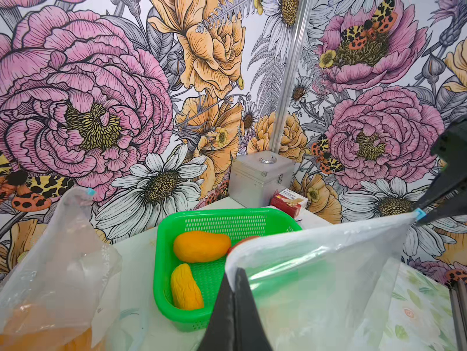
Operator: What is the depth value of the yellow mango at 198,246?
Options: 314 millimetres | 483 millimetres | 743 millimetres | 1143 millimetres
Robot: 483 millimetres
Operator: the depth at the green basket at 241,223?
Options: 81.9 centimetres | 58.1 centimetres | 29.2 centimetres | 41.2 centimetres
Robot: 58.1 centimetres
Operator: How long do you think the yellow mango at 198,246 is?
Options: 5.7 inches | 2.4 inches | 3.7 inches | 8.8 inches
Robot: 5.7 inches
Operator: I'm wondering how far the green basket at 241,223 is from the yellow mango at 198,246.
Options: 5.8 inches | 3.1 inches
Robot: 5.8 inches
